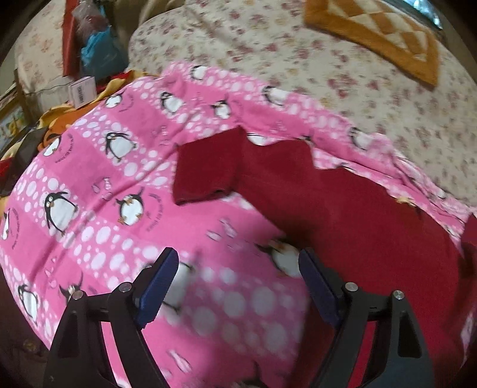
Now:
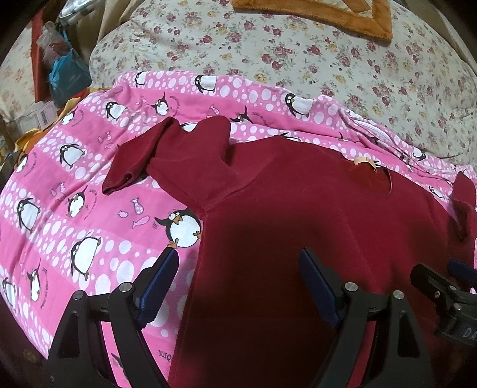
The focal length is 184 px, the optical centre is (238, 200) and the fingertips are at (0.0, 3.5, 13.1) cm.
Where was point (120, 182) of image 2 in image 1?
[204, 196]
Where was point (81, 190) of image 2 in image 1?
[135, 191]
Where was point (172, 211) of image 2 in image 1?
[271, 238]
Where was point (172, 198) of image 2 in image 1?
[267, 223]
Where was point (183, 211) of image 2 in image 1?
[283, 239]
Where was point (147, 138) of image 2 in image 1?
[226, 147]
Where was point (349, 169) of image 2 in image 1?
[394, 206]
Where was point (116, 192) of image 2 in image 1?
[193, 205]
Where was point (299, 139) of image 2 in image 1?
[356, 171]
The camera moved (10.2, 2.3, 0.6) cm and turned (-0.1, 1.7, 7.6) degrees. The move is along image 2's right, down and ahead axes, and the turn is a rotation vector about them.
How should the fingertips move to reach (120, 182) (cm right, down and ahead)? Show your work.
Match in image 1: (204, 196)
Lens distortion: too large to triangulate
Depth by eye ≈ 19.4 cm
Right of the camera ≈ -14.7 cm
Down from the camera ≈ -2.2 cm
Offset = (right, down, depth) − fingertips = (-14.7, -2.2, 19.4) − (0.0, 3.5, 13.1) = (-14.7, -5.7, 6.3) cm
Between the fingers? no
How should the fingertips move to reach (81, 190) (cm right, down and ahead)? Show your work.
Match in image 1: (135, 191)
Lens distortion: too large to triangulate
Depth by eye ≈ 21.2 cm
Right of the camera ≈ -25.0 cm
Down from the camera ≈ -1.6 cm
Offset = (right, down, depth) − fingertips = (-25.0, -1.6, 21.2) − (0.0, 3.5, 13.1) = (-25.0, -5.1, 8.1) cm
Between the fingers? no
